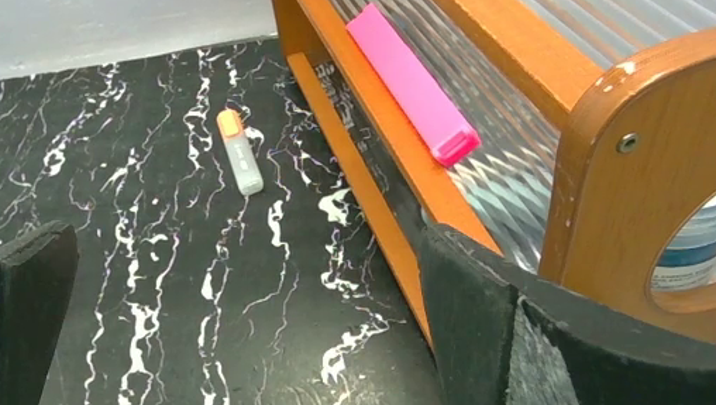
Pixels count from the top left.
farther from lens, the surface at (x=41, y=102) or the orange wooden rack at (x=467, y=30): the surface at (x=41, y=102)
the surface at (x=606, y=28) depth (from camera): 20.8 cm
foreground pick, the surface at (x=402, y=3) vs the surface at (x=673, y=11): the surface at (x=673, y=11)
distance camera to the surface at (x=570, y=16): 21.6 cm
measured depth of the surface at (x=713, y=148): 17.3 cm
